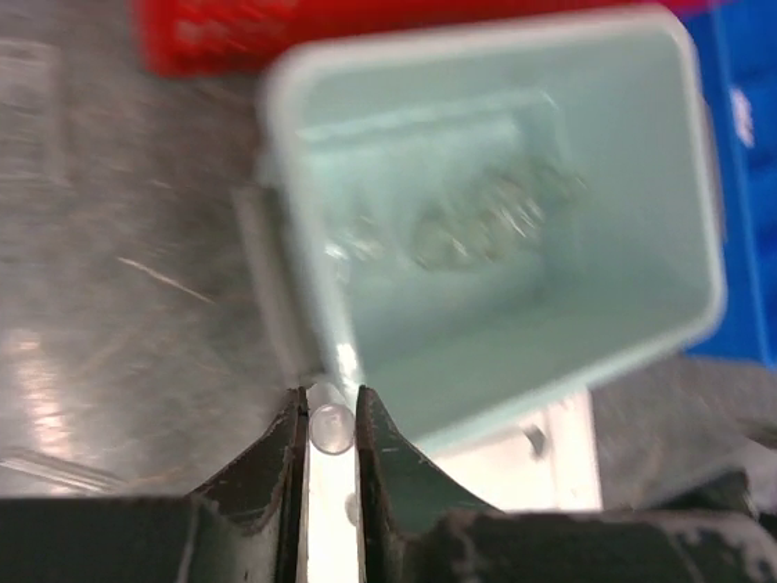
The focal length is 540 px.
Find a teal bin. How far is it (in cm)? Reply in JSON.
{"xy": [399, 135], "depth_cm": 41.5}
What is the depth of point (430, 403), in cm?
33.1
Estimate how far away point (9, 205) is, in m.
0.335
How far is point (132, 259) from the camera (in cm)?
36.4
